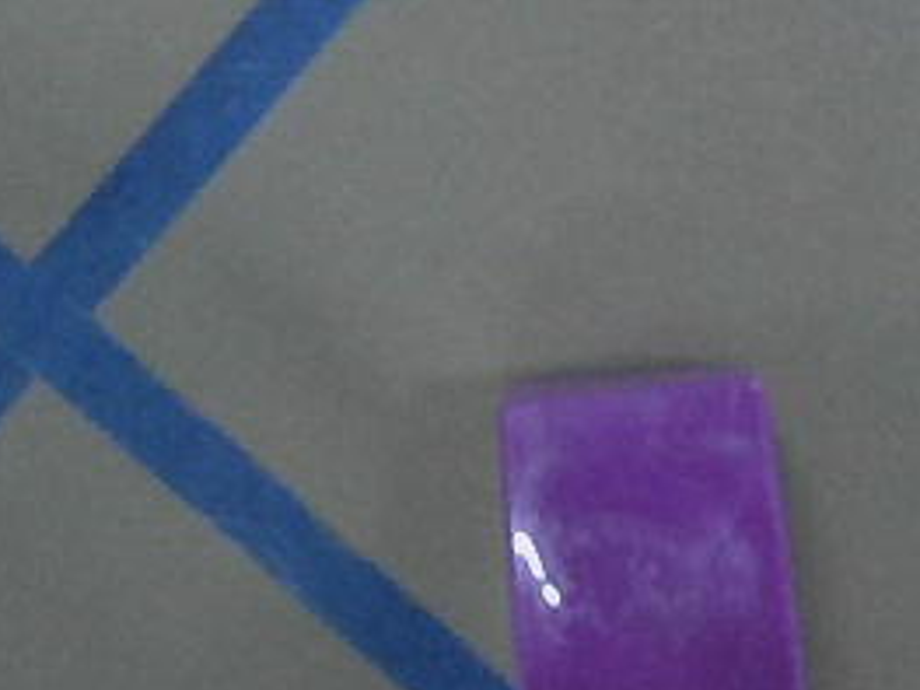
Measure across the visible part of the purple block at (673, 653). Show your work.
Physical size: about 3.2 cm
Edges: (518, 666), (800, 643)
Size in the image = sqrt((800 - 518)^2 + (666 - 643)^2) = 283 px
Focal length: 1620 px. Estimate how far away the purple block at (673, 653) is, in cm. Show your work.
Distance from the camera = focal length * physical size / size in the image = 1620 * 3.2 / 283 = 18.3 cm
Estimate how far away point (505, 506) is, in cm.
20.3
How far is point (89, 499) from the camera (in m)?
0.20
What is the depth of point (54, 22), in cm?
20.1
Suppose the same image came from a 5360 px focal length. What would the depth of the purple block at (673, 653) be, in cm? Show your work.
Distance from the camera = focal length * physical size / size in the image = 5360 * 3.2 / 283 = 60.6 cm
